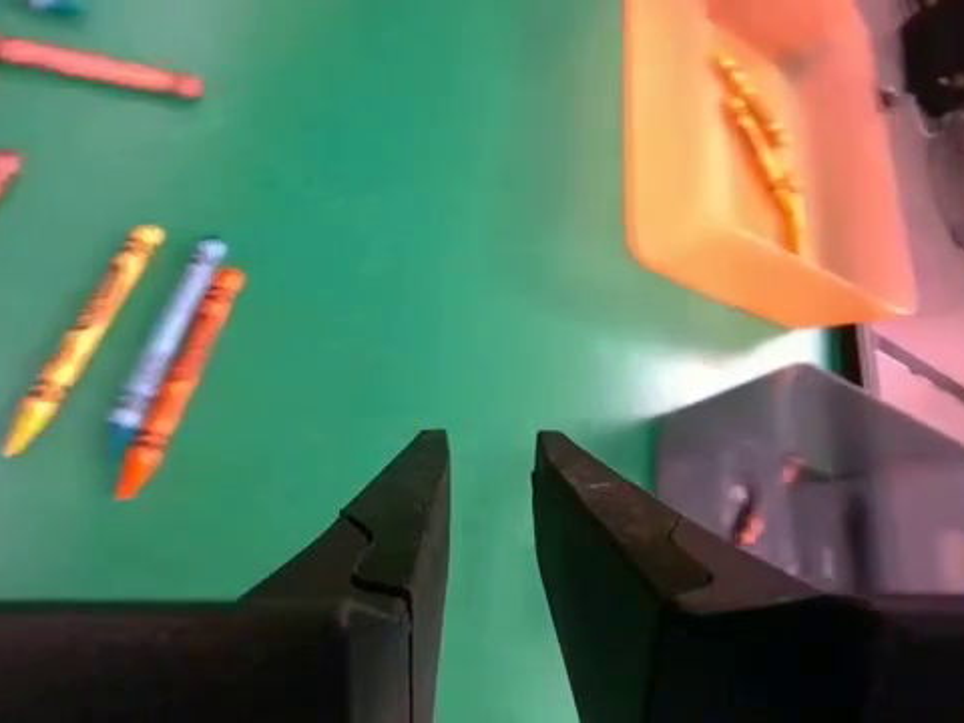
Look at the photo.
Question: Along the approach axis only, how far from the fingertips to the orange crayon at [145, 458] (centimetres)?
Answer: 9.7 centimetres

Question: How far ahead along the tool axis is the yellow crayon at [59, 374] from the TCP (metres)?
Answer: 0.101 metres

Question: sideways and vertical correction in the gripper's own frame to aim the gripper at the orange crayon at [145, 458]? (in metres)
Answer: left by 0.111 metres, down by 0.054 metres

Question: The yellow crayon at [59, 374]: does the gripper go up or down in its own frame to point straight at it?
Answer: down

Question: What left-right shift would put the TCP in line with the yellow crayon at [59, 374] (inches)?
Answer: left by 5.4 inches

